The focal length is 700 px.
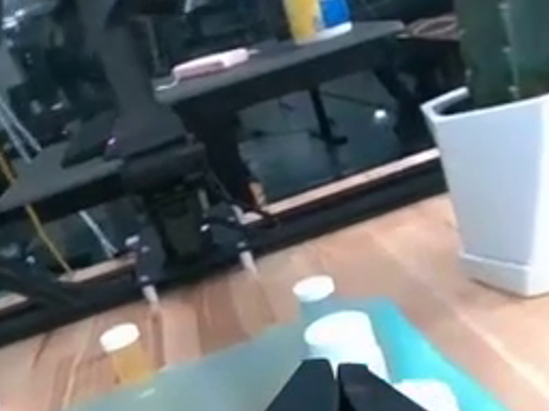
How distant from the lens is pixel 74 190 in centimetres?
128.9

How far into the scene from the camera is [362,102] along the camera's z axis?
347.2 cm

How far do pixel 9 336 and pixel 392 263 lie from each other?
426 mm

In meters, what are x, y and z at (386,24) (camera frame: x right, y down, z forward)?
(0.219, -0.350, 1.397)

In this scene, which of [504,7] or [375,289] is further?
[375,289]

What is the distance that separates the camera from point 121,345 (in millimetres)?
501

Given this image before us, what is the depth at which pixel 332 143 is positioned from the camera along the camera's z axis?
11.708ft

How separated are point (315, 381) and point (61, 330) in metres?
0.704

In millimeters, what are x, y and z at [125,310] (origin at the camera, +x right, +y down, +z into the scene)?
(-161, 115, 745)

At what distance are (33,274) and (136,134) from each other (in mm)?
205

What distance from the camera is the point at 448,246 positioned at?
0.646 m

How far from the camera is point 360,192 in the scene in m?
0.823

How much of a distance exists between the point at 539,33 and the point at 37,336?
575 mm

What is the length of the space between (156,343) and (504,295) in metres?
0.311

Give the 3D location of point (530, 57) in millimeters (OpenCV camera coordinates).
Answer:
(177, -102, 491)

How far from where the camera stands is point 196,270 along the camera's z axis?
29.76 inches

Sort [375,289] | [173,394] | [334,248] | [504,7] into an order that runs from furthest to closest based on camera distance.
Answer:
[334,248] > [375,289] > [504,7] > [173,394]

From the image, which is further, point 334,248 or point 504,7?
point 334,248

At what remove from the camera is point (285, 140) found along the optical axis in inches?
144.73

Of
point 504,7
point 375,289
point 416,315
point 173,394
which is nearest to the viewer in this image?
point 173,394

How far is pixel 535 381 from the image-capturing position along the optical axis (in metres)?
0.410

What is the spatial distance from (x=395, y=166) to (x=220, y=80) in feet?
1.632
